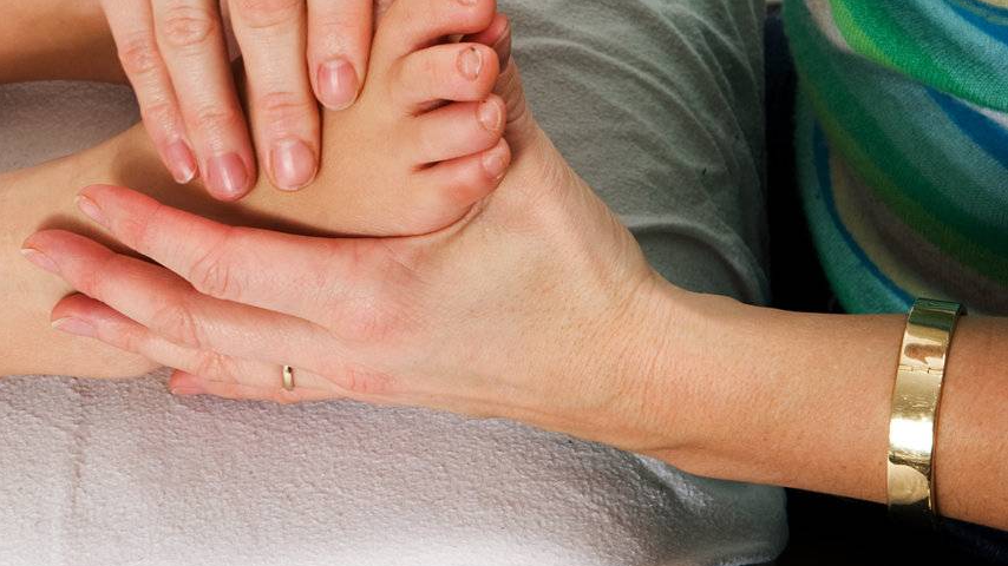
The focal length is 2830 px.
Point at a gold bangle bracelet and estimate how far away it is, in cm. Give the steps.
Position in the image: (918, 408)
Opposite edges: (907, 515), (931, 298)
Size in pixels = √((931 - 907)² + (515 - 298)²) = 218 px
True size ≈ 6.2 cm
Depth = focal length · true size / size in pixels = 2830 · 6.2 / 218 = 80.5 cm
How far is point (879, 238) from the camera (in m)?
0.946
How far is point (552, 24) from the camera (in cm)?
98.4
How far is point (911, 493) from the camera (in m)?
0.804
